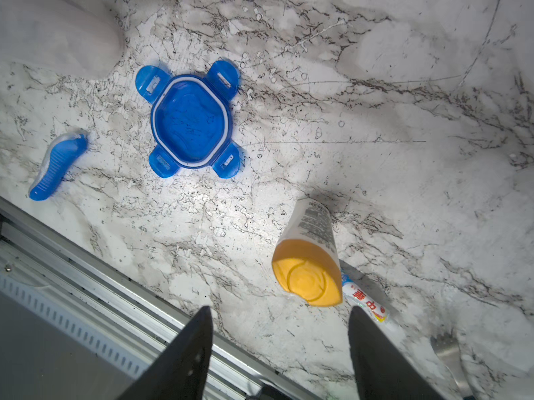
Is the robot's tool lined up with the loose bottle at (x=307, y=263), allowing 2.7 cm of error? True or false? true
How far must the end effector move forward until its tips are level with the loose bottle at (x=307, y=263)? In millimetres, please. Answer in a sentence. Moving straight along its axis, the tool tip reaches the level of the loose bottle at (x=307, y=263) after 26 mm.
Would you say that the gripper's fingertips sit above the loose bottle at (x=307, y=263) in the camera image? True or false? False.
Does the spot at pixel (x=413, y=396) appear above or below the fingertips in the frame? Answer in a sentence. The spot at pixel (x=413, y=396) appears below the fingertips in the frame.
